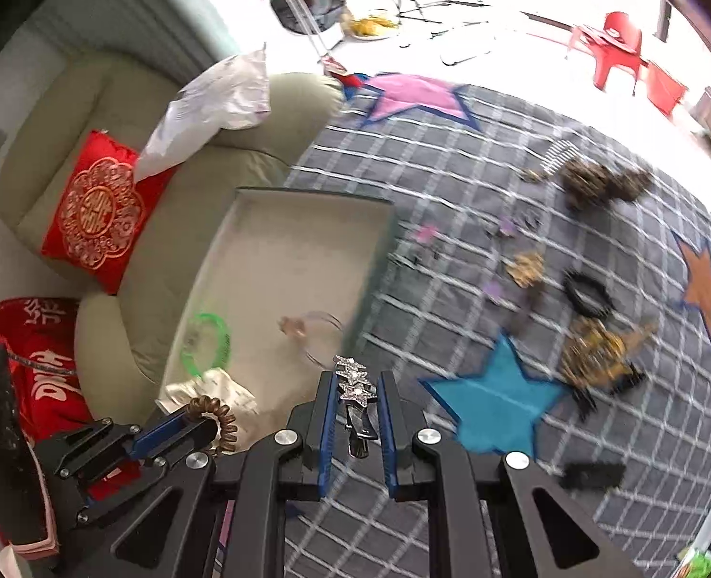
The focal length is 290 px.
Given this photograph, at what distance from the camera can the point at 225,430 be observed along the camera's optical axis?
15.6 cm

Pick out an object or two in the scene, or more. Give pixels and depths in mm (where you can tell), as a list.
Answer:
- checked cloth (601, 460)
- star hair clip (355, 388): 122 mm

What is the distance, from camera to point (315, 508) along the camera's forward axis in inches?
8.87

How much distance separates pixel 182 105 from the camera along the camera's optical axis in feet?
1.887

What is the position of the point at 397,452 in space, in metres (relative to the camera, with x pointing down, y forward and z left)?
(0.044, 0.070, -0.012)

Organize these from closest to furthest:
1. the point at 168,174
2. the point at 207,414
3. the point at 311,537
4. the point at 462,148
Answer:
the point at 207,414 → the point at 311,537 → the point at 462,148 → the point at 168,174

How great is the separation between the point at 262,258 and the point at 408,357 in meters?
0.197

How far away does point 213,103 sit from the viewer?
1.695 ft

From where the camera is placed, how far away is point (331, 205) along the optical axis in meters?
0.303

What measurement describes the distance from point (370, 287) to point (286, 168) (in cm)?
39.7

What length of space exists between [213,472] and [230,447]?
0.399ft

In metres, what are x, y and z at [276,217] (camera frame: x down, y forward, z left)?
(-0.087, 0.338, 0.095)

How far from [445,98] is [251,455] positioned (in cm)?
45.0

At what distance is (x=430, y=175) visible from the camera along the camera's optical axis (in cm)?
30.4

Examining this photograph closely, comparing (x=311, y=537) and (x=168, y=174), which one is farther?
(x=168, y=174)

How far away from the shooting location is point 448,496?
0.051 m

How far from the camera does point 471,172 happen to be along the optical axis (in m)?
0.292

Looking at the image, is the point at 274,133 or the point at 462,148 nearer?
the point at 462,148
